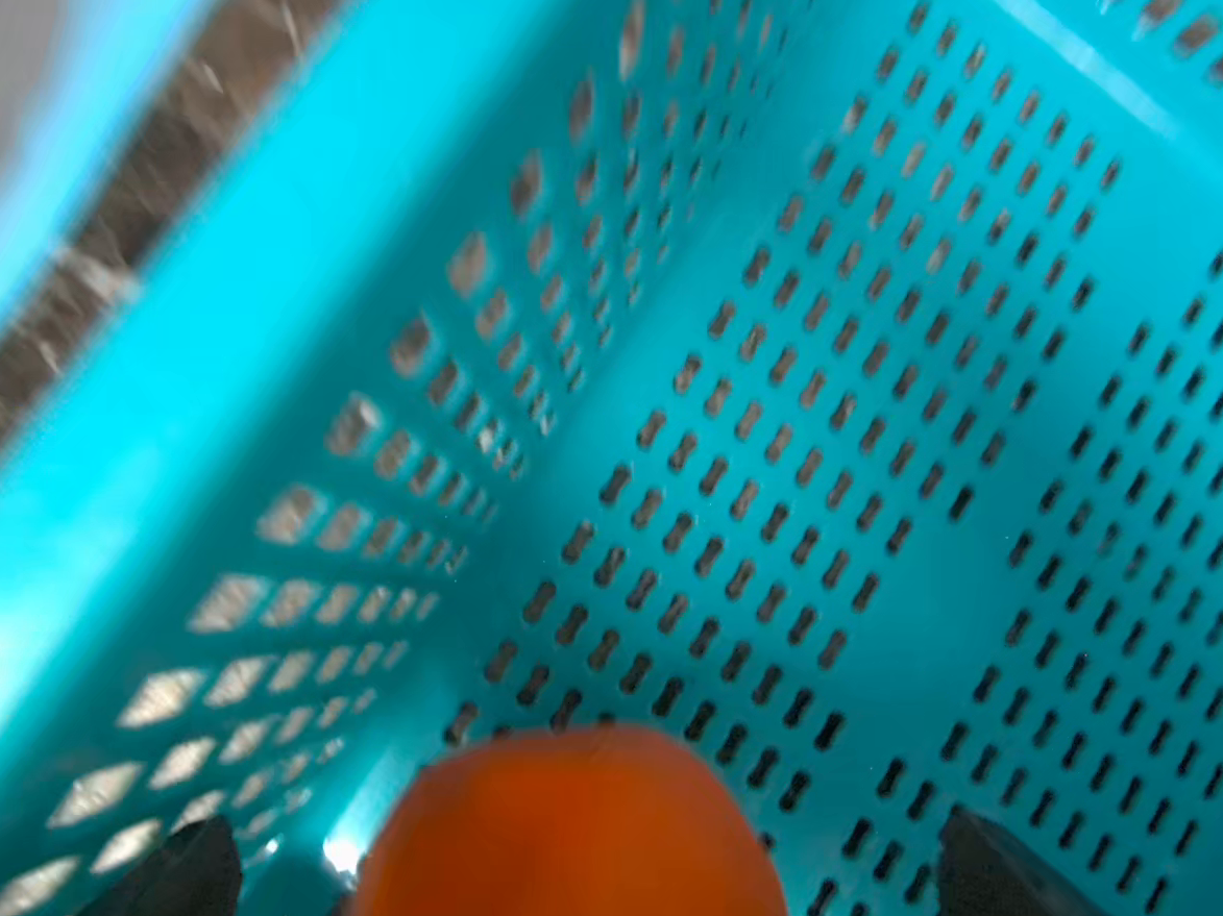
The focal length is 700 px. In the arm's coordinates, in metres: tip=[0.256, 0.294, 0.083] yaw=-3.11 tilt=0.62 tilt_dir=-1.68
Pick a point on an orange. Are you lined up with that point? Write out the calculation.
Orange: at (566, 895)
Where the gripper would land if lowered vertically: (585, 856)
Offset right in the image ≈ -0.003 m
Offset up in the image ≈ -0.003 m
Image right, in the arm's axes = (cos(yaw), sin(yaw)) = (cos(-3.11), sin(-3.11)) = (-1.000, -0.032)
Image up, in the arm's axes = (-sin(yaw), cos(yaw)) = (0.032, -1.000)
Move = offset right * image right + offset up * image up = -0.003 * (-1.000, -0.032) + (-0.003) * (0.032, -1.000) = (0.003, 0.003) m
New position = tip + move = (0.256, 0.294) + (0.003, 0.003) = (0.259, 0.297) m
Distance to move = sqrt(0.003^2 + 0.003^2) = 0.004 m
Lined up (within 0.02 m)? 0.004 < 0.02, so yes
